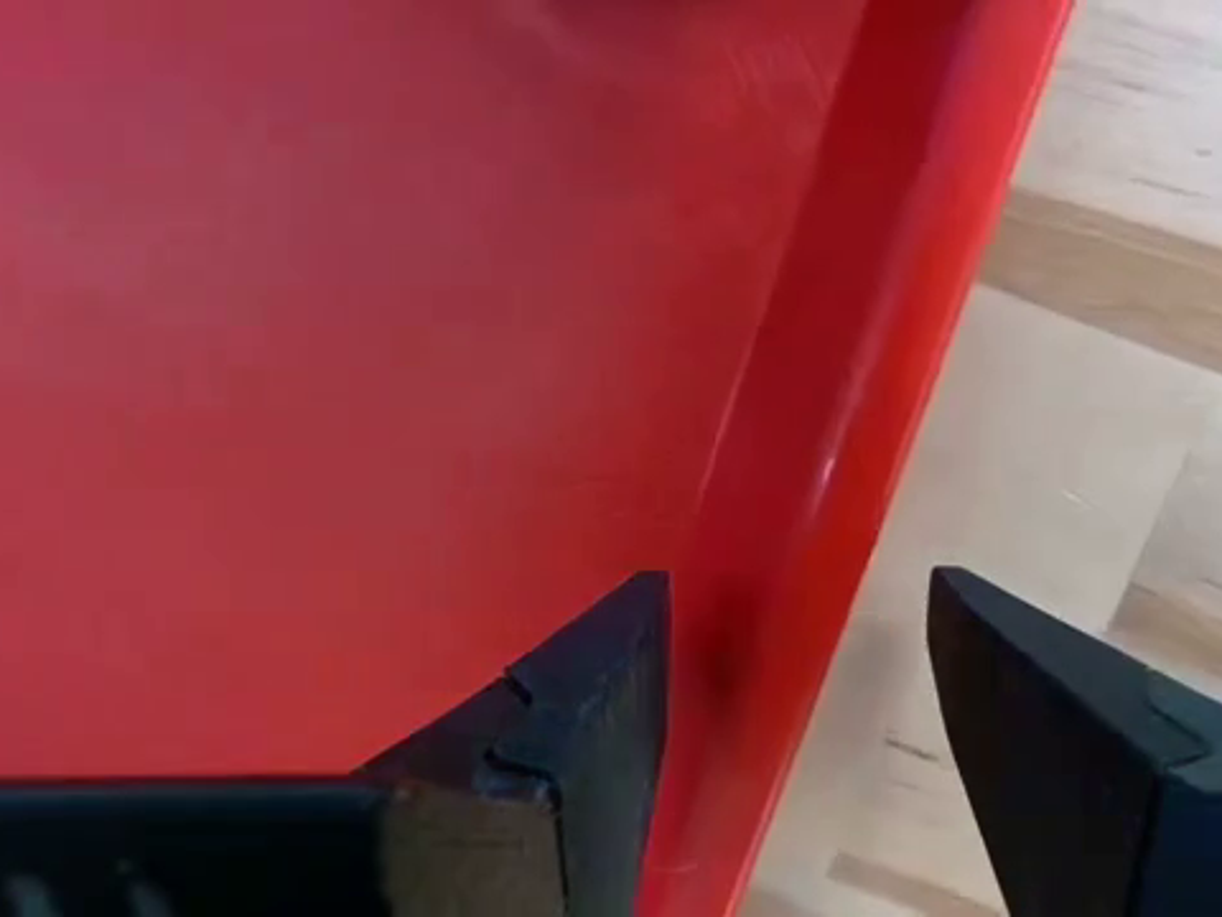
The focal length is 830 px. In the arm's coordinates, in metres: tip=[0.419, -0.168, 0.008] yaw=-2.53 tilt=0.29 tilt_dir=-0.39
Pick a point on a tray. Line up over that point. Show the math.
Tray: pixel (283, 357)
Where the gripper would land: (810, 601)
Error right in the image ~ -0.081 m
Error up in the image ~ 0.032 m
Image right, in the arm's axes = (cos(yaw), sin(yaw)) = (cos(-2.53), sin(-2.53)) = (-0.819, -0.574)
Image up, in the arm's axes = (-sin(yaw), cos(yaw)) = (0.574, -0.819)
Move = error right * image right + error up * image up = -0.081 * (-0.819, -0.574) + 0.032 * (0.574, -0.819) = (0.085, 0.020) m
New position = tip + move = (0.419, -0.168) + (0.085, 0.020) = (0.504, -0.148) m
Length of the move = sqrt(0.085**2 + 0.020**2) = 0.087 m
Lined up before the move (within 0.02 m)? 0.087 >= 0.02, so no
